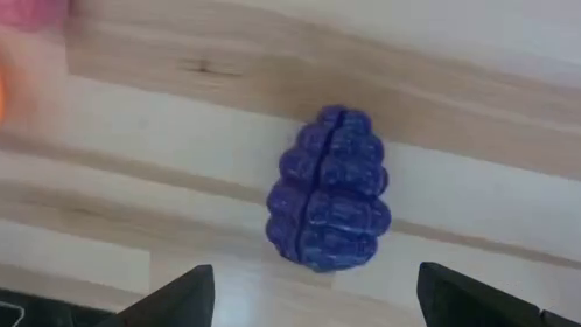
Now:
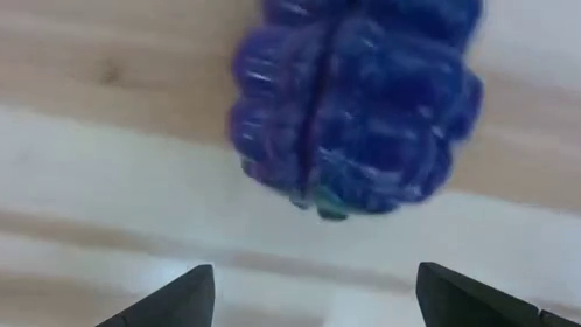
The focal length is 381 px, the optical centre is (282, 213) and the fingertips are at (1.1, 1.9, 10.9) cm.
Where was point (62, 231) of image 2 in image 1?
[168, 176]
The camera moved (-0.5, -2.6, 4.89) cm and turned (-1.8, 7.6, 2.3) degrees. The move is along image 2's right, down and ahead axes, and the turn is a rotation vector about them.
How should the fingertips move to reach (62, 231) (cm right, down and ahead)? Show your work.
In image 1: (168, 176)
Lens distortion: small
Without the rotation = (168, 176) rotated by (1.8, -7.6, -2.3) degrees = (108, 168)
Disparity in y = 168 - 231 = -63 px
Pixels from centre = 168 - 213 = -45 px
Depth = (focal length * move down - pixels from centre * move ahead) / disparity = (381 * (-2.6) - (-45) * 4.89) / (-63) = (-990.6 - (-220.05)) / (-63) = -770.55 / (-63) = 12.2 cm
Right of the camera = (x - centre x) * depth / focal length = (62 - 282) * 12.2 / 381 = -7.0 cm
Down from the camera = (y - centre y) * depth / focal length = (231 - 213) * 12.2 / 381 = 0.6 cm
Offset = (right, down, depth) - fingertips = (-7.0, 0.6, 12.2) - (1.1, 1.9, 10.9) = (-8.1, -1.3, 1.3) cm
Between the fingers? no
